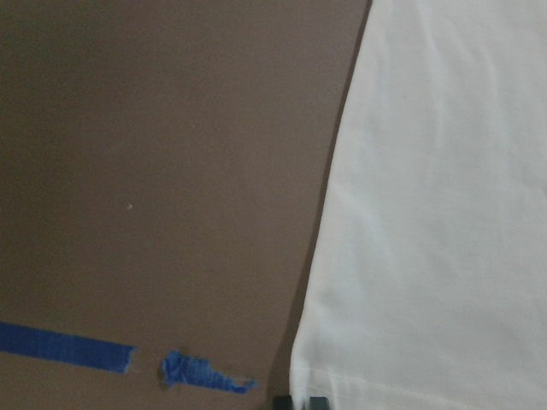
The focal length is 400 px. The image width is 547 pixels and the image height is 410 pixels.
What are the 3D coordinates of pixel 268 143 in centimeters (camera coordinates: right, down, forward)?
(-0.2, -2.7, 17.0)

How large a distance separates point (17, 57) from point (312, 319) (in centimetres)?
15.9

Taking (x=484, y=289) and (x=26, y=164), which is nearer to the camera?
(x=26, y=164)

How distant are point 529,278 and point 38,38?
0.771 ft

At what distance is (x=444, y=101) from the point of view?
184 millimetres

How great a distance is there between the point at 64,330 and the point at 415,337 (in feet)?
0.464

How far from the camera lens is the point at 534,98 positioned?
0.191m

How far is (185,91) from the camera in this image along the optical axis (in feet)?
0.546

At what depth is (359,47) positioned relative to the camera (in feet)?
0.593

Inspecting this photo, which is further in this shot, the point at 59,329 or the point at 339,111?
the point at 339,111

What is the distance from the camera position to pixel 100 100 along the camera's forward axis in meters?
0.161

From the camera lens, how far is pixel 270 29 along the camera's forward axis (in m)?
0.175

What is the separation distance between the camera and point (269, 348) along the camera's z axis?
0.526 ft

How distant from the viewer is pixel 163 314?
0.156m

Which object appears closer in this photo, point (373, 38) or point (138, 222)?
point (138, 222)

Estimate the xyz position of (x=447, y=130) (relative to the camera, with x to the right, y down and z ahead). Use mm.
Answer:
(80, -35, 182)

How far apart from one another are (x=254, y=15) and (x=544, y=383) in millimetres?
208

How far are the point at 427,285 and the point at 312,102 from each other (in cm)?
9.5

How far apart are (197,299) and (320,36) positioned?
12.6 cm

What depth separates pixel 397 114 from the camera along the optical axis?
0.180 metres

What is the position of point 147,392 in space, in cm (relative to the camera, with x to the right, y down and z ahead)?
(-4.8, 7.1, 15.2)
